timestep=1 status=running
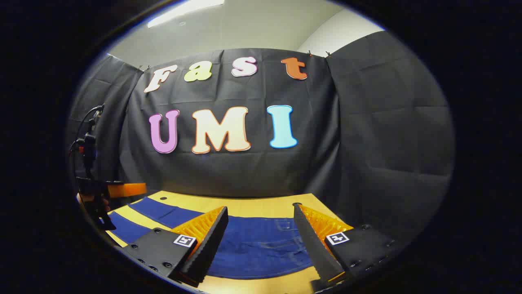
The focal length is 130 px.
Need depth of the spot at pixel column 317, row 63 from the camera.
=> 82.3 centimeters
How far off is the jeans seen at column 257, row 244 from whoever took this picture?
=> 31.9 centimeters
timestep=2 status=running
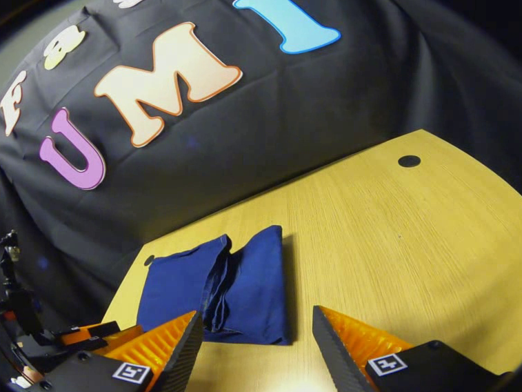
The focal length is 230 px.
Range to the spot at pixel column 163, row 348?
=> 8.1 centimeters
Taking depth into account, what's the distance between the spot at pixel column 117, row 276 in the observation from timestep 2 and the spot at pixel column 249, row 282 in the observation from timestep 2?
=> 95.9 centimeters
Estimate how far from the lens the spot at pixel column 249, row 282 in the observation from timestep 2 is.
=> 34.1 centimeters
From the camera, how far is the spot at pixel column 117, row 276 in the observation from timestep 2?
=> 89.0 centimeters
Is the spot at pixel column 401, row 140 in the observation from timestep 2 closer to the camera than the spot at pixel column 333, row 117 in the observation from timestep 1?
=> yes
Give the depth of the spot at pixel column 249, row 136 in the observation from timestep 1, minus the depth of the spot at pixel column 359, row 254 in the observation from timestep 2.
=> 43.4 centimeters
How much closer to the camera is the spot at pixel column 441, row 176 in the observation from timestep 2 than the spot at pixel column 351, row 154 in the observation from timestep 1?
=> 38.2 centimeters
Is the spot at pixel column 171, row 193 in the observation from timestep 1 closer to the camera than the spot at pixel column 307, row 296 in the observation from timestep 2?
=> no
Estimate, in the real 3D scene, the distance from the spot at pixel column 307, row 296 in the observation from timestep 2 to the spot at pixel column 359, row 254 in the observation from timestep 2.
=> 11.7 centimeters
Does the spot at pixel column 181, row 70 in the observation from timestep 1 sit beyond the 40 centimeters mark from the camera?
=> yes
